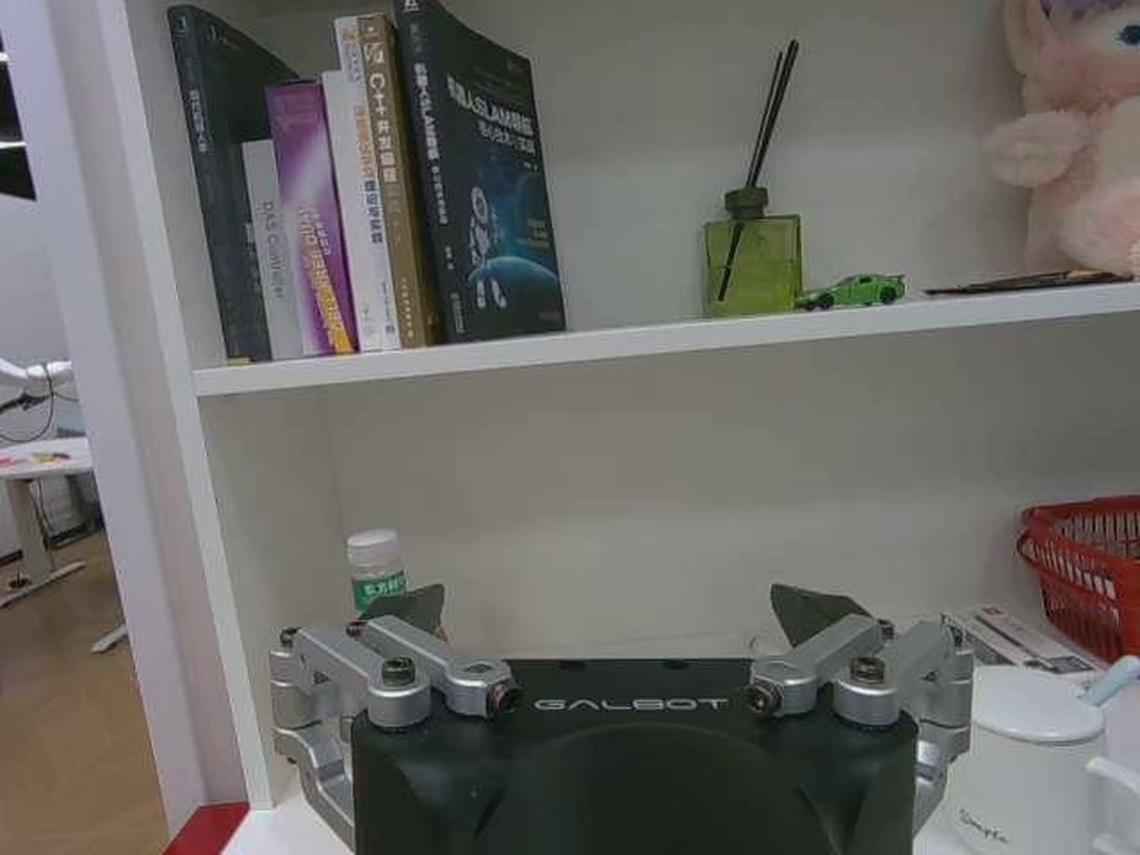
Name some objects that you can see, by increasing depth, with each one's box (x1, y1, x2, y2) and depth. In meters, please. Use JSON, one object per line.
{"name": "white mug", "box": [948, 668, 1140, 855], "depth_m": 0.404}
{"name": "green toy car", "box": [796, 274, 905, 312], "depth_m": 0.504}
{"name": "brown book", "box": [358, 14, 442, 347], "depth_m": 0.518}
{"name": "black book", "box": [167, 5, 297, 362], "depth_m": 0.521}
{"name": "white book", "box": [322, 71, 401, 351], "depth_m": 0.524}
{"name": "purple book", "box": [267, 82, 358, 356], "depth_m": 0.529}
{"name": "white capped bottle", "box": [347, 529, 408, 613], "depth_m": 0.534}
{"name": "white book", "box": [242, 139, 303, 360], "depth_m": 0.543}
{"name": "dark blue book", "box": [395, 0, 565, 342], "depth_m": 0.564}
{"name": "pink plush toy", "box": [987, 0, 1140, 278], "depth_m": 0.582}
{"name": "red plastic basket", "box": [1017, 497, 1140, 663], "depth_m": 0.619}
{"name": "green glass diffuser bottle", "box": [705, 187, 803, 317], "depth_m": 0.664}
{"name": "white table", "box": [0, 438, 126, 654], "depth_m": 2.934}

